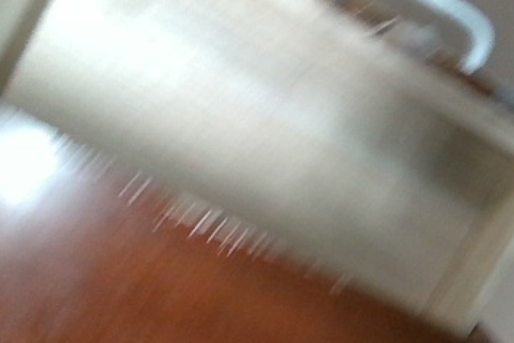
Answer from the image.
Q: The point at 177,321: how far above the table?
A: approx. 0.0 centimeters
